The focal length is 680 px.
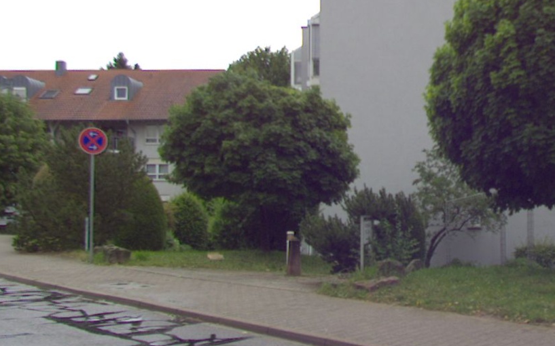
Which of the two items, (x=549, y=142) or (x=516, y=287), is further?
(x=549, y=142)

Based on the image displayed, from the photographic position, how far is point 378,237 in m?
11.3

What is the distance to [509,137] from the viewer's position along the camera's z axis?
1021 centimetres

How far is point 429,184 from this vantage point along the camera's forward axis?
88.1 feet

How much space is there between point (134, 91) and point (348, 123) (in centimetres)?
4098

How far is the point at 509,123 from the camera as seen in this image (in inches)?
404

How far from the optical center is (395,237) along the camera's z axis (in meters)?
11.4

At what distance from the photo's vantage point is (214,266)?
15803 mm

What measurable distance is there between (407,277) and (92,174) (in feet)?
43.6

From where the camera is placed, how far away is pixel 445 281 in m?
9.77

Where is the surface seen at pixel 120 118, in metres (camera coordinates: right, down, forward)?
(-11.48, -3.98, 54.09)

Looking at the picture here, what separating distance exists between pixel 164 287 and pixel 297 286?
228 cm

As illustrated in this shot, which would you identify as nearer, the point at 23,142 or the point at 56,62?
the point at 23,142

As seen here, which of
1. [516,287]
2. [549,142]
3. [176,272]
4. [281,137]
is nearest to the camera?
[516,287]

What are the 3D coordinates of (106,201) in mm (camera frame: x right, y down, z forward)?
(-4960, 863, 21510)

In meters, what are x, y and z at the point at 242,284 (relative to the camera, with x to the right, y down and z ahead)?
(-0.53, 1.78, 11.34)

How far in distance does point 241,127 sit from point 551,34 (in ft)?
30.1

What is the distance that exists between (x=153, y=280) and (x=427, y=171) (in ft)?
43.9

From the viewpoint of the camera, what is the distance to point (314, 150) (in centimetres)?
1722

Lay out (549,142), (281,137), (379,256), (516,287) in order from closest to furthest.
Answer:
(516,287)
(549,142)
(379,256)
(281,137)

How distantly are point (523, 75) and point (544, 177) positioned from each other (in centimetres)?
190

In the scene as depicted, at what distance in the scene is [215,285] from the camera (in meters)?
11.5

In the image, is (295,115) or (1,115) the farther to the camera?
(1,115)
